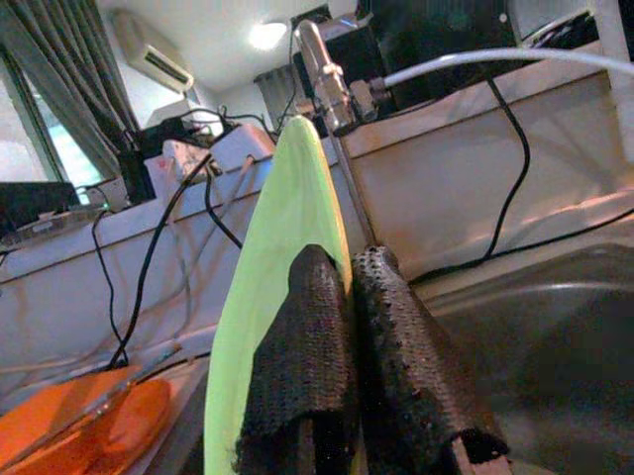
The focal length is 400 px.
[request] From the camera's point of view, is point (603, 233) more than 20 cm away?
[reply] yes
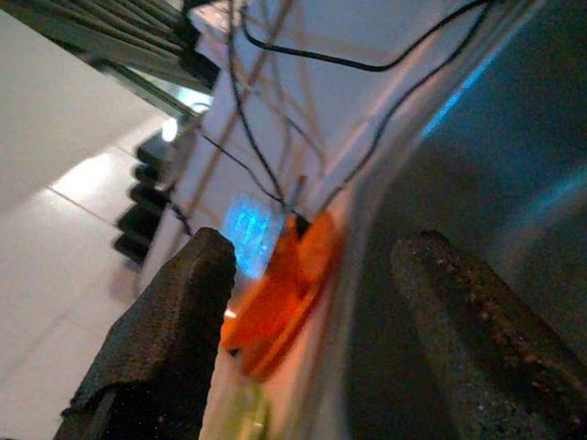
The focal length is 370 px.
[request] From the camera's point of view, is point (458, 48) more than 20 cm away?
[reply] yes
